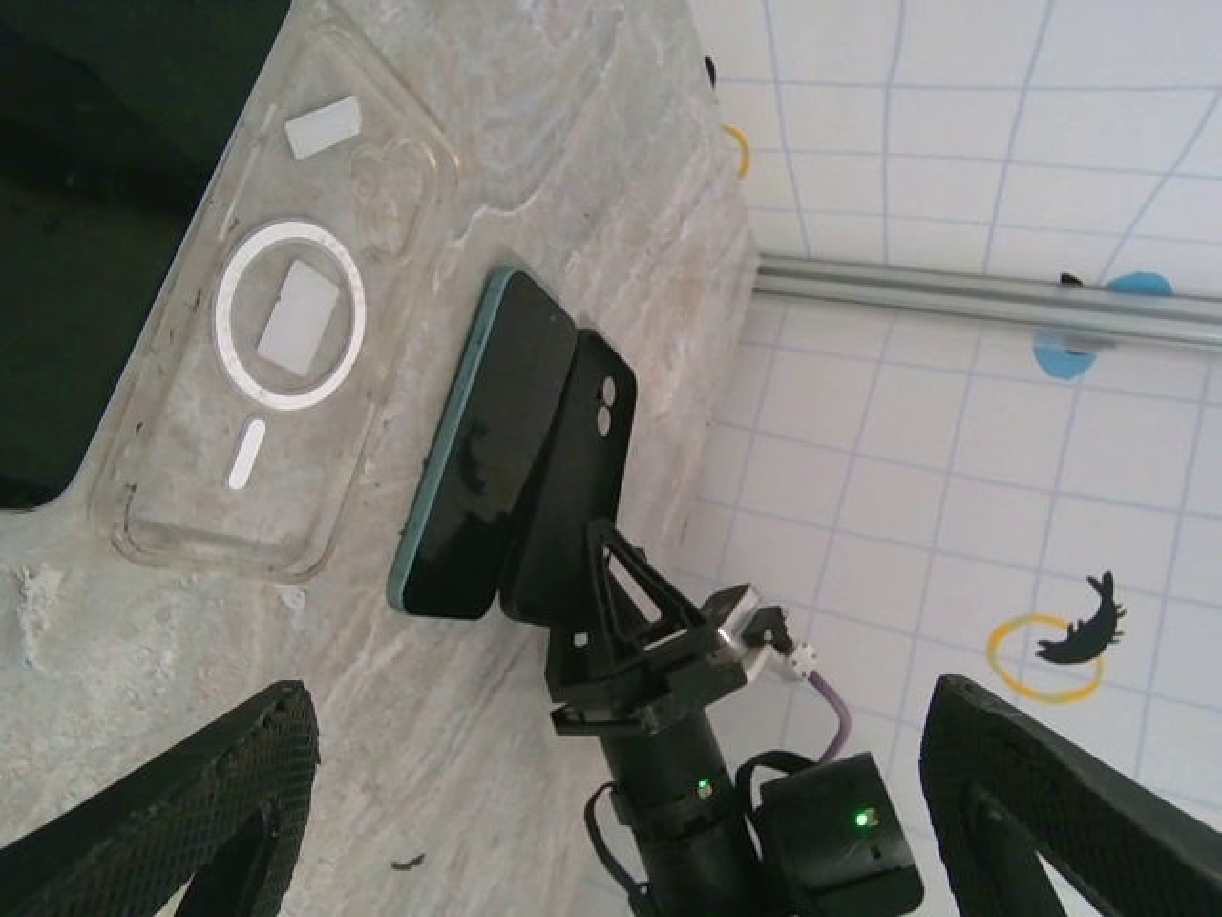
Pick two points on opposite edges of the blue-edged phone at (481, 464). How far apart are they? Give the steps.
Physical span ≈ 14.5 cm
Edges: (431, 616), (541, 288)
Span in the image = √((541 − 431)² + (616 − 288)²) = 346 px
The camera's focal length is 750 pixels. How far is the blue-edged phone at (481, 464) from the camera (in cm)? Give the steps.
Distance = focal length × physical span / span in the image = 750 × 14.5 / 346 = 31.4 cm
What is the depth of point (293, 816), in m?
0.089
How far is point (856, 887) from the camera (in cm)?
32.7
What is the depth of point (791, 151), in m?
0.568
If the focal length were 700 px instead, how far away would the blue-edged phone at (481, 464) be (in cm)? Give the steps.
Distance = focal length × physical span / span in the image = 700 × 14.5 / 346 = 29.3 cm
